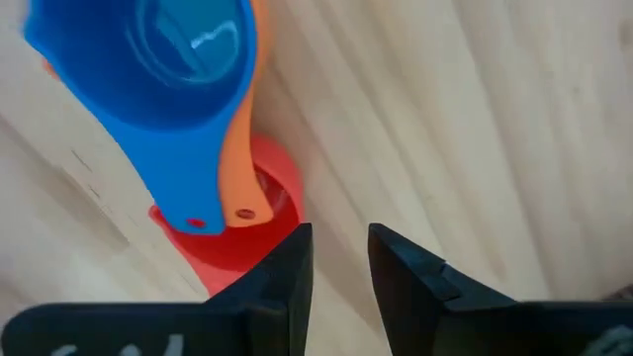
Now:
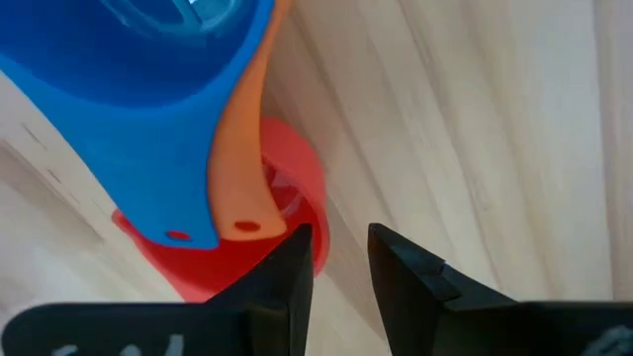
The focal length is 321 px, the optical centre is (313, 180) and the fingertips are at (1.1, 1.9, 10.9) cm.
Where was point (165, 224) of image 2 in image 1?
[187, 213]
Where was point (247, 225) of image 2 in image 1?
[246, 214]
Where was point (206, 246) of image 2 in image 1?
[216, 232]
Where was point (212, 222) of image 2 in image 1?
[221, 212]
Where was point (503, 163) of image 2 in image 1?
[436, 164]
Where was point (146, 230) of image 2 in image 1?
[173, 219]
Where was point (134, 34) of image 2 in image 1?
[162, 85]
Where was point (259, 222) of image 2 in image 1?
[254, 212]
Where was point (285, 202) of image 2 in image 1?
[273, 198]
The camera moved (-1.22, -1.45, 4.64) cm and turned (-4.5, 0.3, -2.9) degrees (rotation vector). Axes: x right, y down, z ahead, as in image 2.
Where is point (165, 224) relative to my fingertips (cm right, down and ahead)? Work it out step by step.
Match in image 1: (187, 213)
Lens distortion: small
Corrected for the turn = (187, 213) rotated by (4.5, -0.3, 2.9) degrees = (185, 181)
Shift in y = 181 - 224 = -43 px
Pixels from centre = 181 - 180 = 1 px
Depth = (focal length * move down - pixels from centre * move ahead) / shift = (321 * (-1.45) - 1 * 4.64) / (-43) = (-465.45 - 4.64) / (-43) = -470.09 / (-43) = 10.9 cm
Right of the camera = (x - centre x) * depth / focal length = (165 - 313) * 10.9 / 321 = -5.0 cm
Down from the camera = (y - centre y) * depth / focal length = (224 - 180) * 10.9 / 321 = 1.5 cm
From the fingertips = (right, down, depth) - fingertips = (-5.0, 1.5, 10.9) - (1.1, 1.9, 10.9) = (-6.1, -0.4, 0.0) cm
If I closed now, would that point be between the fingertips? no
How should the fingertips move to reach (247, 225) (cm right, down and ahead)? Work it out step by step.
Match in image 1: (246, 214)
Lens distortion: small
Corrected for the turn = (246, 214) rotated by (4.5, -0.3, 2.9) degrees = (244, 185)
Shift in y = 185 - 225 = -40 px
Pixels from centre = 185 - 180 = 5 px
Depth = (focal length * move down - pixels from centre * move ahead) / shift = (321 * (-1.45) - 5 * 4.64) / (-40) = (-465.45 - 23.2) / (-40) = -488.65 / (-40) = 12.2 cm
Right of the camera = (x - centre x) * depth / focal length = (247 - 313) * 12.2 / 321 = -2.5 cm
Down from the camera = (y - centre y) * depth / focal length = (225 - 180) * 12.2 / 321 = 1.7 cm
From the fingertips = (right, down, depth) - fingertips = (-2.5, 1.7, 12.2) - (1.1, 1.9, 10.9) = (-3.6, -0.2, 1.3) cm
If I closed now, would that point be between the fingertips? maybe
